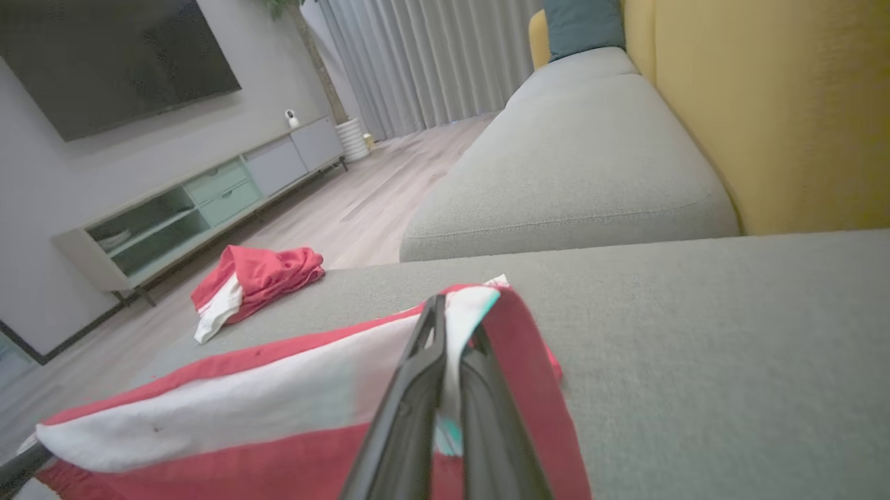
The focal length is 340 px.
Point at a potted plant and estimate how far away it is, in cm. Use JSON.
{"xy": [350, 137], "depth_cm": 330.1}
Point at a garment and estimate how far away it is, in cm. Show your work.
Pixel: (258, 275)
Edge pixels: (194, 306), (300, 247)
Size in the image = sqrt((300 - 194)^2 + (306 - 247)^2) = 121 px
Actual size: about 19.1 cm
Depth = focal length * actual size / size in the image = 340 * 19.1 / 121 = 53.7 cm
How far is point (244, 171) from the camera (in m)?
2.27
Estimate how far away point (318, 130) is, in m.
2.88
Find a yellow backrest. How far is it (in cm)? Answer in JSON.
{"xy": [767, 68], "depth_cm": 38.0}
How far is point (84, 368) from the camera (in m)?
1.43
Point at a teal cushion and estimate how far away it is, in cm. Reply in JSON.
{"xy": [585, 26], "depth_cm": 209.7}
